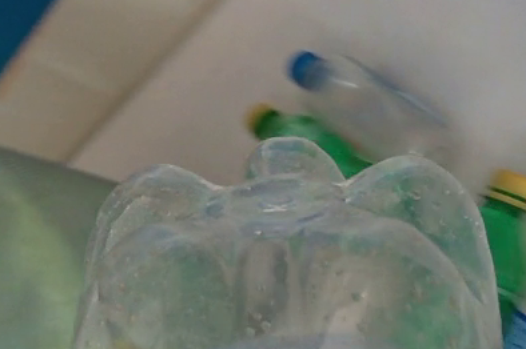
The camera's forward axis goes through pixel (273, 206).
**Question:** Report the vector from the camera to the bottle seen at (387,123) as three numbers in inches, with axes x right, y down, z forward.
**Answer:** 3.2, -2.3, 14.7

